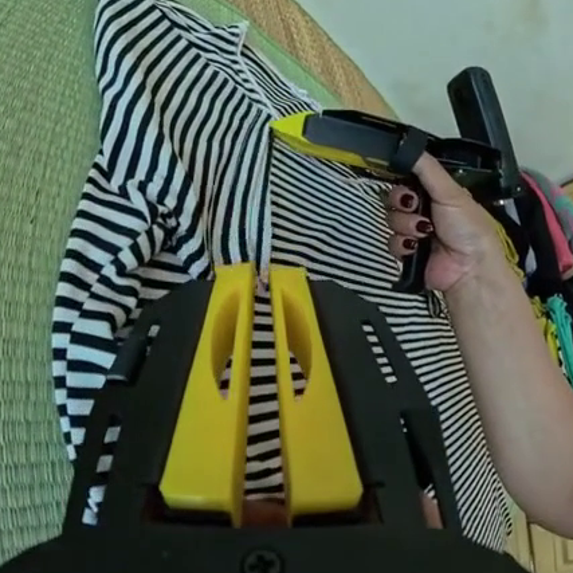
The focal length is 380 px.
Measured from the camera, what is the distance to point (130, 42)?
0.892 ft

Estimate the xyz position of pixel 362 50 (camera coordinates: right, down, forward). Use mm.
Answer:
(236, -701, 985)

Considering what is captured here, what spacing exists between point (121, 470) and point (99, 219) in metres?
0.169

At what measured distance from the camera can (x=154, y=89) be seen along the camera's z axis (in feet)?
0.913

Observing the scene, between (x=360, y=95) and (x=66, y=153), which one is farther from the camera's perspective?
(x=360, y=95)

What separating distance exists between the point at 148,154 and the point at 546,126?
188.2cm

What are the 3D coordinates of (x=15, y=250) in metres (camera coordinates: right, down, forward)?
(-0.139, -0.018, 0.163)

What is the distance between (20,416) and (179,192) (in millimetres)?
169

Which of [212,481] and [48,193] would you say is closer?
[212,481]

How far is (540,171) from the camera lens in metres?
1.778

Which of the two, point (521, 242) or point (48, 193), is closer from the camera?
point (48, 193)

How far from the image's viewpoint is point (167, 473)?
6.4 centimetres

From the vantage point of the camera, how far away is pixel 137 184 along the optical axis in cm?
22.4

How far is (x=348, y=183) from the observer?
549mm

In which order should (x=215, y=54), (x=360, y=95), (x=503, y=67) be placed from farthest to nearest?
1. (x=503, y=67)
2. (x=360, y=95)
3. (x=215, y=54)

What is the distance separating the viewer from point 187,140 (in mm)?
293

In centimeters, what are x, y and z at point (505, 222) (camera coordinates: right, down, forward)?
(69.8, -20.2, 107.9)

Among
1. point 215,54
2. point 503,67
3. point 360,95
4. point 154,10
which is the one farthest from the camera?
point 503,67

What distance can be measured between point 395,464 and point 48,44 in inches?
13.02

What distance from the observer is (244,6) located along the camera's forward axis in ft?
1.783

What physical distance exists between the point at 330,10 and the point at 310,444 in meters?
1.093

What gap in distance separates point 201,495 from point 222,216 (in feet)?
0.831

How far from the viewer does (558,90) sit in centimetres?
120.4
